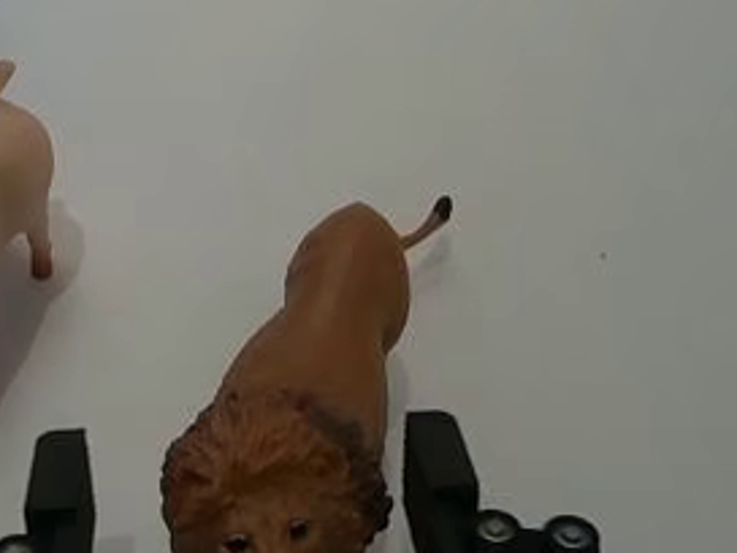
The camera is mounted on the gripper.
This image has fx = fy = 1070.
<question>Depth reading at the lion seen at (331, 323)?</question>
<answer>18.2cm.</answer>
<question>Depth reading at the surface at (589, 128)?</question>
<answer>28.2cm.</answer>
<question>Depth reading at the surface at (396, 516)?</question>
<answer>21.5cm.</answer>
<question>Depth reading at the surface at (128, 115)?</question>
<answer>26.4cm.</answer>
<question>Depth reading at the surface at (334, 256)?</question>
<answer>18.9cm.</answer>
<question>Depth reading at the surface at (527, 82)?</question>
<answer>28.9cm.</answer>
